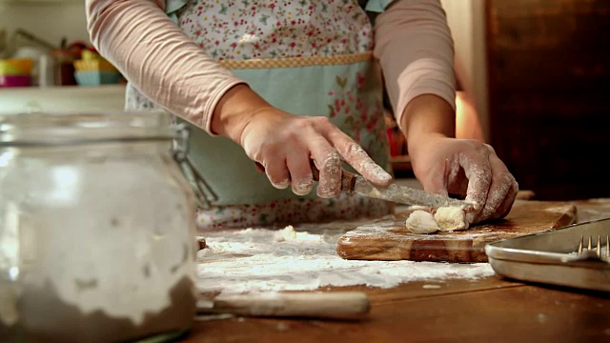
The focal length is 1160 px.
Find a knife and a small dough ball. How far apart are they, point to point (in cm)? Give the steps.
Knife: at (396, 191), depth: about 134.9 cm
Small dough ball: at (451, 218), depth: about 134.3 cm
Gap across the image: about 7.0 cm
Depth gap = 134.9 - 134.3 = 0.6 cm
Straight-line distance = sqrt(gap across the image^2 + depth gap^2) = sqrt(7.0^2 + 0.6^2) = 7.0 cm
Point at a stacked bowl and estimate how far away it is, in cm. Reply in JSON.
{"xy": [95, 70], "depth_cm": 306.7}
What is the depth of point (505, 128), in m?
3.873
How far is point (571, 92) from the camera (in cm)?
395.8
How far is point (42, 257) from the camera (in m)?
0.866
